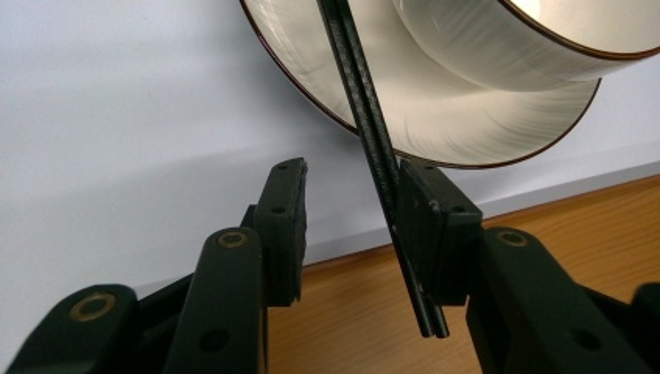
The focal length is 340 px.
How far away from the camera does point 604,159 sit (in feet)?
0.617

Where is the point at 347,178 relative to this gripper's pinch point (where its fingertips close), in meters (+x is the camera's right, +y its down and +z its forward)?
(-0.002, -0.006, 0.032)

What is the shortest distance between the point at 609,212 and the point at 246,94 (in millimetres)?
191

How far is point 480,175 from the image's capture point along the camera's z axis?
0.164 metres

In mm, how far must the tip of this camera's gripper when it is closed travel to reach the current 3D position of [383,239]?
41

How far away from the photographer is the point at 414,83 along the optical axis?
15.6cm

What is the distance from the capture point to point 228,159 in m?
0.132

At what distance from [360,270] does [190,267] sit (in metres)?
0.064

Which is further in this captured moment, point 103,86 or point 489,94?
point 489,94

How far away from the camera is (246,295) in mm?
56

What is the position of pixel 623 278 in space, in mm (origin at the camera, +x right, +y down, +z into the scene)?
(149, 46, 170)

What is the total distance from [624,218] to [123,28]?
0.832ft

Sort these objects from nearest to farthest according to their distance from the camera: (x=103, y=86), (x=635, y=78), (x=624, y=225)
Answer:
(x=103, y=86)
(x=624, y=225)
(x=635, y=78)

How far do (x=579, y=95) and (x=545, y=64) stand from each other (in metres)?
0.066

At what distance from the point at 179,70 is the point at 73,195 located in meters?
0.059

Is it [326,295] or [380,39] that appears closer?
[326,295]

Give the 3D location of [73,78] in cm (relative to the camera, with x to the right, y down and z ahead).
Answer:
(-9.3, -3.9, 12.2)

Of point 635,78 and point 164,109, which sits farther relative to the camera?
point 635,78

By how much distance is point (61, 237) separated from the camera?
0.113 m

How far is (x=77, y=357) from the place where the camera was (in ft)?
0.152

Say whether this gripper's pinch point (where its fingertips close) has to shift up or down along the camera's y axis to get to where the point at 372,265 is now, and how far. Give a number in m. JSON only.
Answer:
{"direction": "down", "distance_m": 0.029}

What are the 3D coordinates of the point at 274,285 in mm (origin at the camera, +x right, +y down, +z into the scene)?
(-13, 22, 77)

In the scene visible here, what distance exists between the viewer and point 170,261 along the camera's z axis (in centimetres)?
12.2

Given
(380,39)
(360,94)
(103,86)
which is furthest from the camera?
(380,39)

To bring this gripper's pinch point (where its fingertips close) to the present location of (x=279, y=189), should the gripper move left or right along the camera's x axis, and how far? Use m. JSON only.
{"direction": "left", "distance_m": 0.022}

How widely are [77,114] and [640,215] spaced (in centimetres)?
26.9

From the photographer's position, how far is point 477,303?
70 mm
